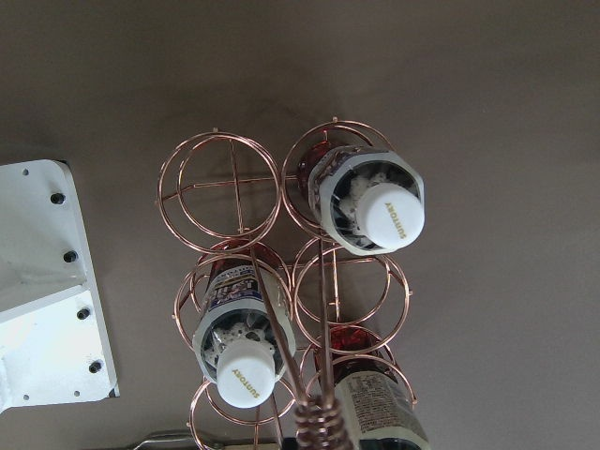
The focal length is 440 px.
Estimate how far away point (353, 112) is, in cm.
41.2
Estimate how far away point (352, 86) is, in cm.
40.8
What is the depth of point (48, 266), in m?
0.456
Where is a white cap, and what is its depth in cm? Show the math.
Pixel: (390, 215)
Edges: (363, 195), (417, 236)
Size in pixels = sqrt((417 - 363)**2 + (236 - 195)**2) = 68 px
Actual size ~ 3.8 cm
Depth = focal length * actual size / size in pixels = 440 * 3.8 / 68 = 24.6 cm
